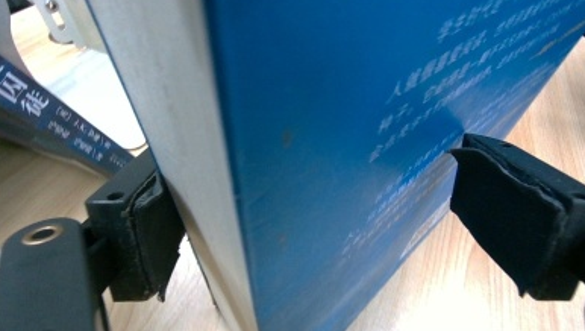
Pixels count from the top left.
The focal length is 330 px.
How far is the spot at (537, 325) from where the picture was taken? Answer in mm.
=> 161
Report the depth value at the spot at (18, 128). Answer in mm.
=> 146
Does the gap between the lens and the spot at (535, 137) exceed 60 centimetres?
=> nope
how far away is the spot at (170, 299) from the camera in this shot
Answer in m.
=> 0.167
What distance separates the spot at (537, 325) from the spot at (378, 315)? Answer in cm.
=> 8.1
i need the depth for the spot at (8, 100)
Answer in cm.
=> 12.6
